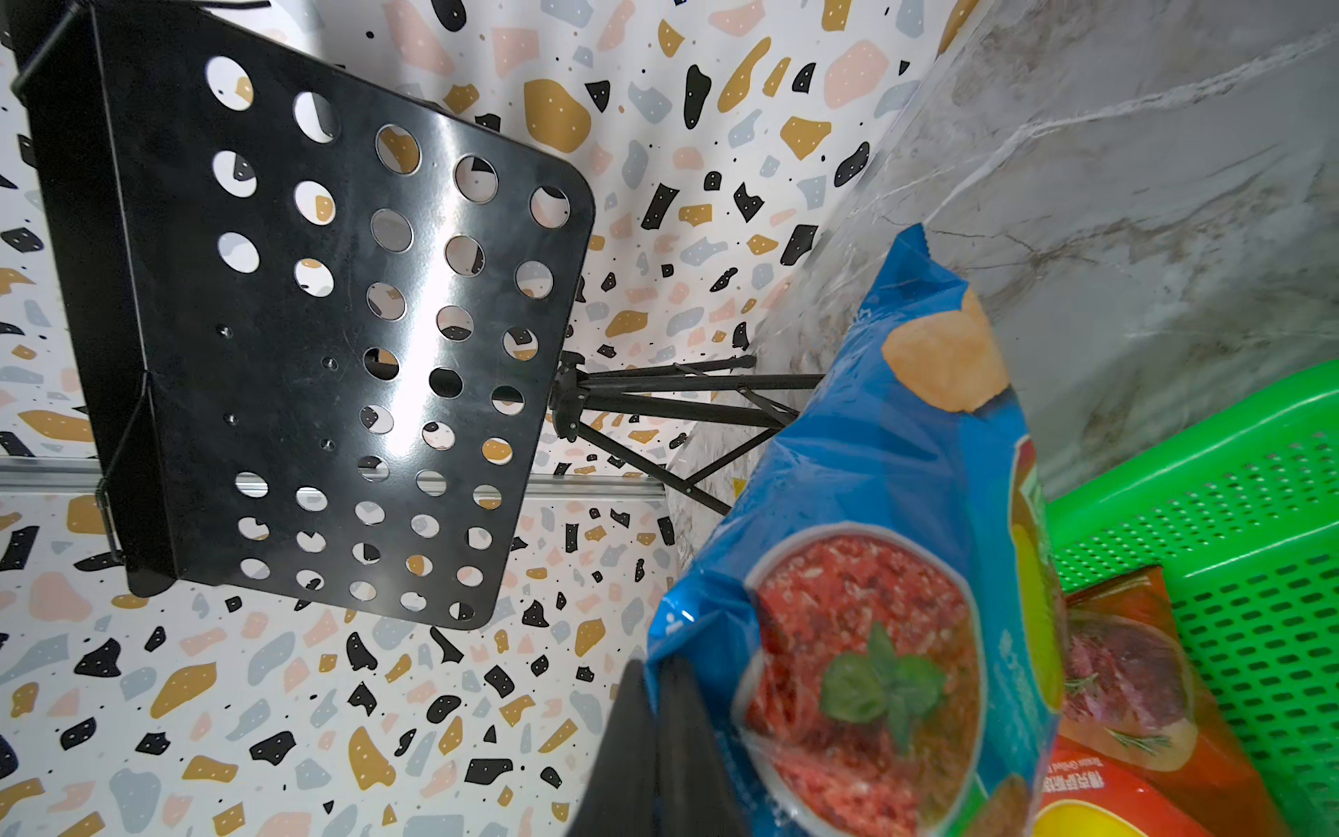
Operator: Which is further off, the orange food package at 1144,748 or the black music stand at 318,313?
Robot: The black music stand
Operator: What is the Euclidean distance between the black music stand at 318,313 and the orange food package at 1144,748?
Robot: 513mm
